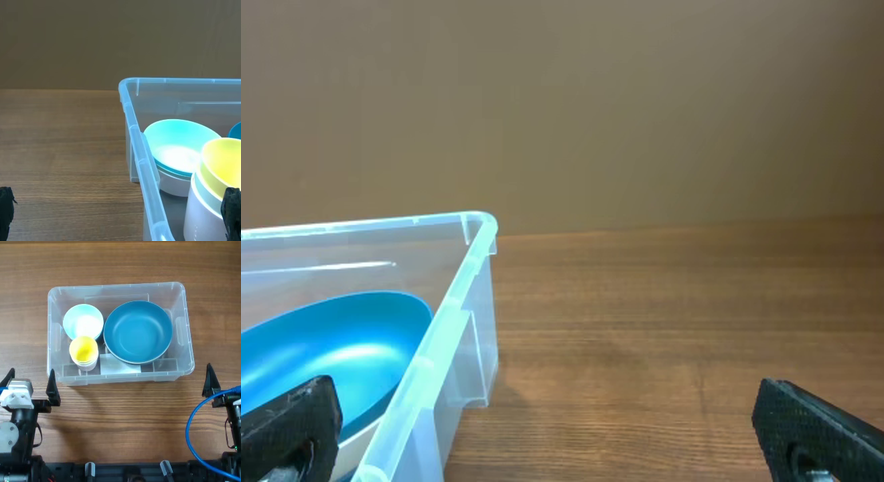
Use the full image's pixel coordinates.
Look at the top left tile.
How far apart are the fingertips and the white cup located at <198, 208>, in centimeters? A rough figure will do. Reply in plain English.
About 13 cm from the white cup located at <198, 208>.
